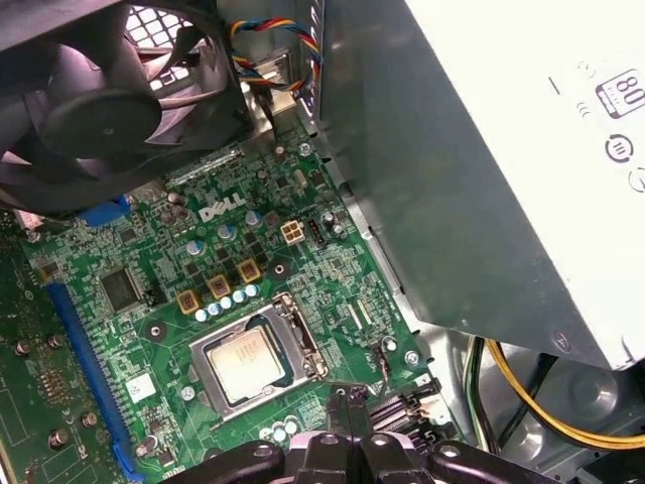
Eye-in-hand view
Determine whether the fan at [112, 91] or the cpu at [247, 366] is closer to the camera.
fan

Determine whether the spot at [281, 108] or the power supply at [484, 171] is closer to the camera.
power supply at [484, 171]

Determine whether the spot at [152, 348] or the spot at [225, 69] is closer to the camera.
spot at [225, 69]

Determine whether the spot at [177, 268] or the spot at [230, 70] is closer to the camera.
spot at [230, 70]

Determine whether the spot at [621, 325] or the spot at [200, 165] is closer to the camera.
spot at [621, 325]

